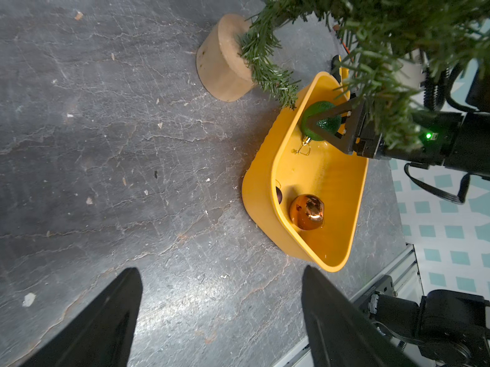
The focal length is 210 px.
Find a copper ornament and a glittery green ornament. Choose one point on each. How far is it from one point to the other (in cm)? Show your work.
Copper ornament: at (305, 212), depth ≈ 29.8 cm
Glittery green ornament: at (316, 109), depth ≈ 32.2 cm
Gap across the image ≈ 14.8 cm
Depth gap = 32.2 − 29.8 = 2.4 cm
Total distance = √(gap across the image² + depth gap²) = √(14.8² + 2.4²) = 15.0 cm
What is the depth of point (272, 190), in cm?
22.2
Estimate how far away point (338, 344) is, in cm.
6.7
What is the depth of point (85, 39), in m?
0.200
